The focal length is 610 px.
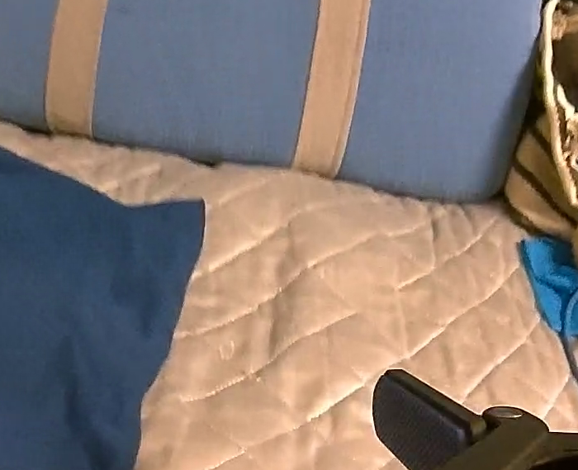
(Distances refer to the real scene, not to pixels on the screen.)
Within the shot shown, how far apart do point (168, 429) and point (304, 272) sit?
159mm

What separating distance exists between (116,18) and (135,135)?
101 mm

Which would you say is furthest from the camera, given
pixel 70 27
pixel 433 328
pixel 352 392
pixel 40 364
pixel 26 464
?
pixel 70 27

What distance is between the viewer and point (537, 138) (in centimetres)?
52.8

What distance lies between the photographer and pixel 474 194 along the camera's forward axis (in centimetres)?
54.9

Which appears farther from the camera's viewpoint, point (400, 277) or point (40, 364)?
point (400, 277)

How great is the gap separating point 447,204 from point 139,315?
1.074 ft

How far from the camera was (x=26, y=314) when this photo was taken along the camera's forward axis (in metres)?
0.314

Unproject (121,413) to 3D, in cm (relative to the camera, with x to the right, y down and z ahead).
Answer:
(-7.2, 7.9, 26.1)

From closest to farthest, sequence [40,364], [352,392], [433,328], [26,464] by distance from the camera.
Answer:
[26,464]
[40,364]
[352,392]
[433,328]

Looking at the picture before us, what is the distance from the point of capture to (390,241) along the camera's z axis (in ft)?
1.519

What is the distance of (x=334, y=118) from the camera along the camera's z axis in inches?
20.23

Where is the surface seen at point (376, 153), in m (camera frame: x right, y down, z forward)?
(0.076, -0.069, 0.527)

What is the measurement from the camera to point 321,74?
50.1 centimetres

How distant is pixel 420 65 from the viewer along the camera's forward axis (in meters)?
0.503

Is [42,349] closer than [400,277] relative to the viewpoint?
Yes

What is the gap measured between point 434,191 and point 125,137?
27.4 centimetres

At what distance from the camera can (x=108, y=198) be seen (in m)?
0.416

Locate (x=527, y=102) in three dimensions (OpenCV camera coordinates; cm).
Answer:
(21.7, -11.5, 52.4)

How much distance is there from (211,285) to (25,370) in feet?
0.458

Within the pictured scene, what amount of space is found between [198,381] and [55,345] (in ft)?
0.246

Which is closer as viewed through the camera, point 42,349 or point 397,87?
point 42,349

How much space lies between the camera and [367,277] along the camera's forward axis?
413mm
